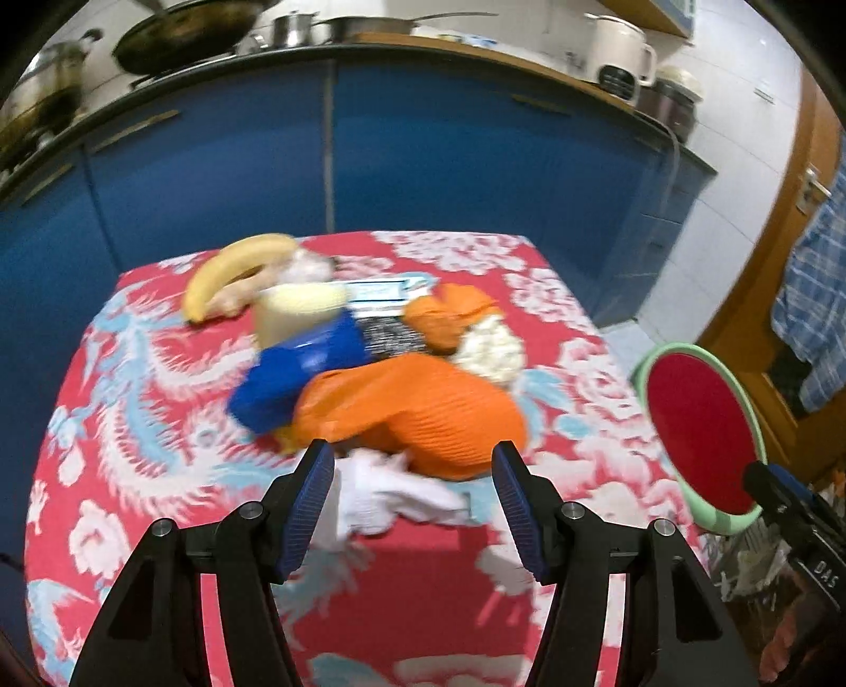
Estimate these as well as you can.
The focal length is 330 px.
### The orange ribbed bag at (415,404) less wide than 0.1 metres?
Yes

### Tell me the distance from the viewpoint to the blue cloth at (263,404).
0.140 metres

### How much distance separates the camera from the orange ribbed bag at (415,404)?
0.141 metres

